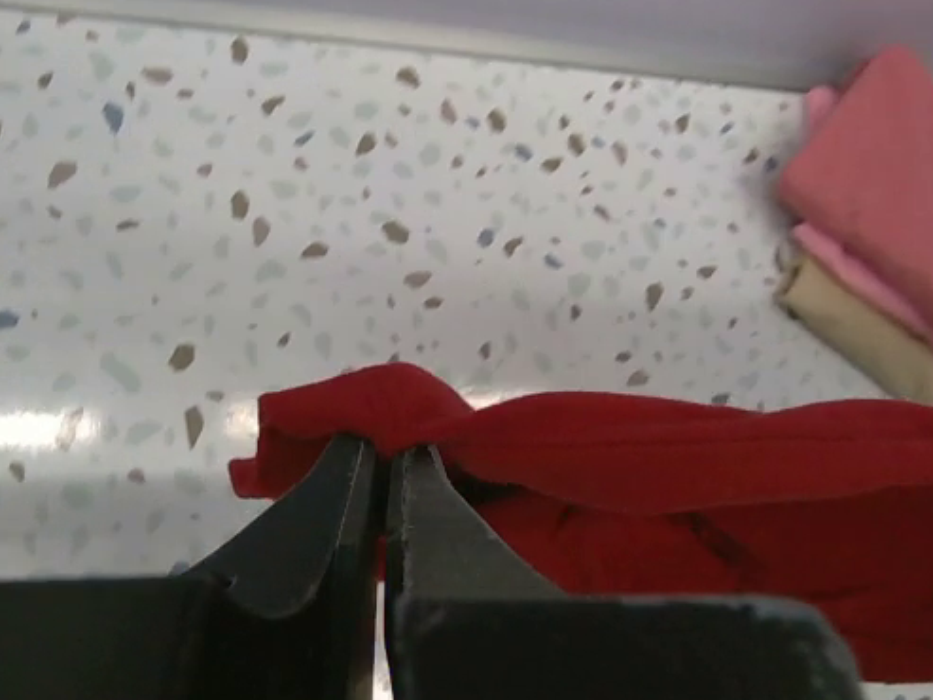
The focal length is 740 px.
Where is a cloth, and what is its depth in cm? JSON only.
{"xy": [911, 371], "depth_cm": 62.3}
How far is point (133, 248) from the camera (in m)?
0.486
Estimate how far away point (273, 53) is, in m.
0.545
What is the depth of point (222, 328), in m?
0.493
